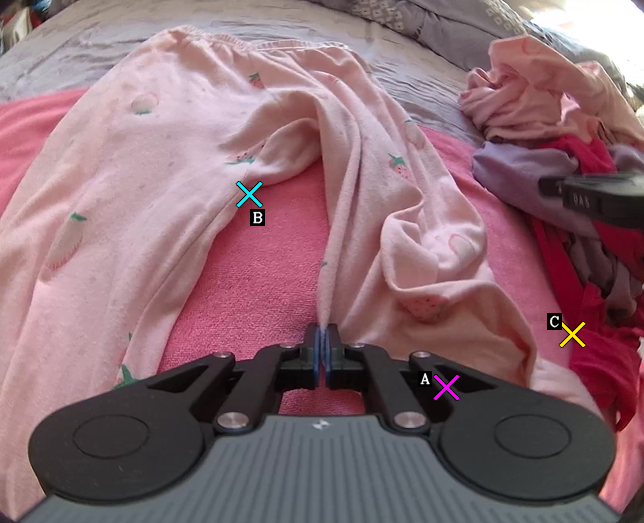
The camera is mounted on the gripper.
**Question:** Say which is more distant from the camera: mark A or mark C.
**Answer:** mark C

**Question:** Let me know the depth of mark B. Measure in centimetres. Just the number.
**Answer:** 17.9

